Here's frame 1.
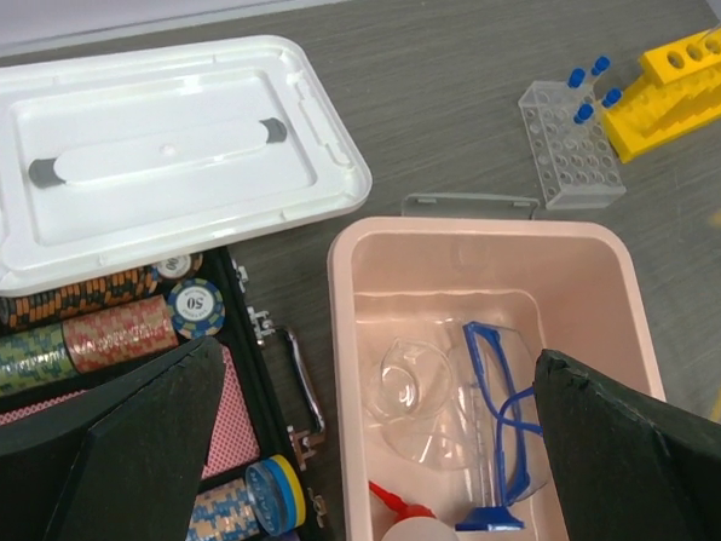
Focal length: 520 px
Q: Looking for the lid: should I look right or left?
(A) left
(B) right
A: A
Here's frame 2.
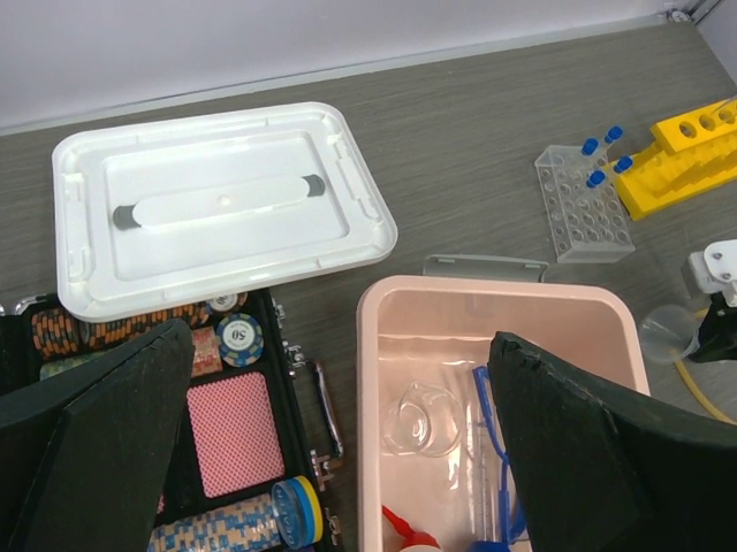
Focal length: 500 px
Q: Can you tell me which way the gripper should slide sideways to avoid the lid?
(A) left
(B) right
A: B
